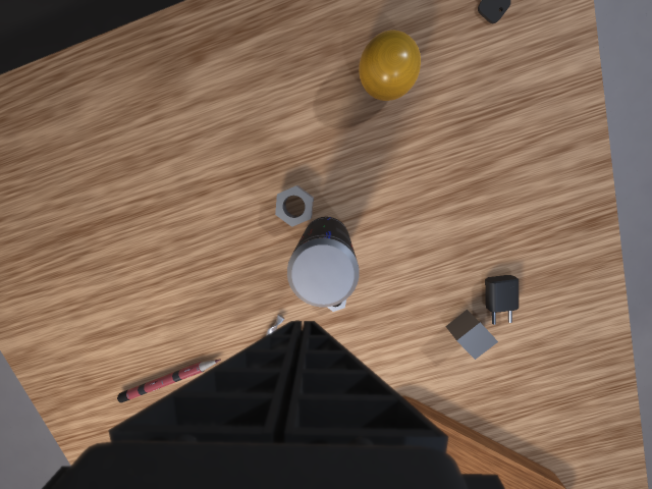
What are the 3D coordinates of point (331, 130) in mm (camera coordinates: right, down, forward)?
(6, -123, 314)

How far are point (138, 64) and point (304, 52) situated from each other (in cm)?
17.4

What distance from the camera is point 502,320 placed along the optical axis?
35.7cm

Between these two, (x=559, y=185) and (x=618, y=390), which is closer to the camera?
(x=559, y=185)

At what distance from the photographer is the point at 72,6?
35.1 cm

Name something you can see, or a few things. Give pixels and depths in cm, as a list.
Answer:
- can [323, 264]: 20.7 cm
- plug [501, 295]: 33.1 cm
- cube [471, 334]: 32.6 cm
- nut [283, 210]: 31.5 cm
- marker [165, 380]: 37.2 cm
- ball [389, 65]: 25.0 cm

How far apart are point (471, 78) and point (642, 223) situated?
144.0cm

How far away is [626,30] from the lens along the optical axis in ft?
3.40

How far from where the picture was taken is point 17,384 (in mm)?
1410

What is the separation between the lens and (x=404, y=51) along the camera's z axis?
0.25 metres

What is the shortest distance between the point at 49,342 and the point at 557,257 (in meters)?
0.64

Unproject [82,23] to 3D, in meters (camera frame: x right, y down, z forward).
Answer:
(-0.320, -0.289, 0.381)

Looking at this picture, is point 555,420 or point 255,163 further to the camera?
point 555,420

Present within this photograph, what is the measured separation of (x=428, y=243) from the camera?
339mm

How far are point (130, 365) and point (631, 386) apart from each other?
648 mm

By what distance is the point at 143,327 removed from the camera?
0.37 metres

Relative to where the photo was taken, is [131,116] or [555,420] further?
[555,420]

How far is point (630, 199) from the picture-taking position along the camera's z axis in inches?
45.78
